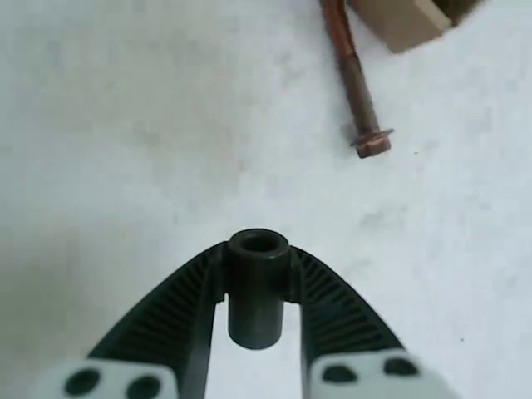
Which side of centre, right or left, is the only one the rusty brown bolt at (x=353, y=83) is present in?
right
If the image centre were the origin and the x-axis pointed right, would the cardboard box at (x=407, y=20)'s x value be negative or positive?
positive
